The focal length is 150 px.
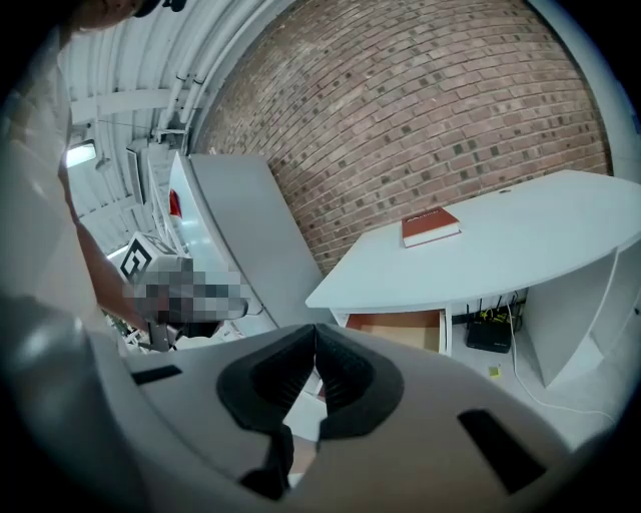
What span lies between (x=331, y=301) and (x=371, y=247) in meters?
0.316

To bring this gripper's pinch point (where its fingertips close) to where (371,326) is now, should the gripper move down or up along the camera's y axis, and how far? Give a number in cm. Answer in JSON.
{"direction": "down", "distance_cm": 21.5}

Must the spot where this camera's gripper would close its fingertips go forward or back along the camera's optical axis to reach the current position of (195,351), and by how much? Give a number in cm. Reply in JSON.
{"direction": "back", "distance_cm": 5.5}

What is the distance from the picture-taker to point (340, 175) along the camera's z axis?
79.9cm

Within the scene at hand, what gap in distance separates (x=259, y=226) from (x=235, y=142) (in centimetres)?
96.8

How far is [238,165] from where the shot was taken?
2.440 feet

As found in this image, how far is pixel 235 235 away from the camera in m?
0.659

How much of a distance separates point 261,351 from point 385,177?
2.775 ft

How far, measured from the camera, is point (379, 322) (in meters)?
0.477

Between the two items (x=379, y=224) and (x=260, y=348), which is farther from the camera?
(x=379, y=224)

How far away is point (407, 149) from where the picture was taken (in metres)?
0.575

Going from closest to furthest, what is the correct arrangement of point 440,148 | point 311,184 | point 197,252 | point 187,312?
point 187,312, point 440,148, point 197,252, point 311,184

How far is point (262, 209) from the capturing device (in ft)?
2.694

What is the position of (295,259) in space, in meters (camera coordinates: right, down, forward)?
(-0.141, 0.032, 0.935)

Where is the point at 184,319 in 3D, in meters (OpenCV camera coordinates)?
(-0.153, 0.075, 0.132)

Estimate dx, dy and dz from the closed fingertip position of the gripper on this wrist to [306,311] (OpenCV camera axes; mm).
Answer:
(-64, 299, 788)

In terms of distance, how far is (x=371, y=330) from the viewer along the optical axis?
1.638 ft

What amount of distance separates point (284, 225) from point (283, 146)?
0.544 m

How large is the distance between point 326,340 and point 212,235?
2.210 feet

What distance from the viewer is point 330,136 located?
0.721m

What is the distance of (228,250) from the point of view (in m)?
0.614

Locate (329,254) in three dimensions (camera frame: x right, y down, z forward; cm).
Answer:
(7.5, 0.8, 107.4)

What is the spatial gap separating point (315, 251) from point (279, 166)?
2.195 ft

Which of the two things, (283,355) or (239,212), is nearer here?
(283,355)

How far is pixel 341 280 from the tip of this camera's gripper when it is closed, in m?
0.367

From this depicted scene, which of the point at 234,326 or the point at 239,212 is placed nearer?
the point at 239,212

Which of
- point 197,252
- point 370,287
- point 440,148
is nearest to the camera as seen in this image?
point 370,287
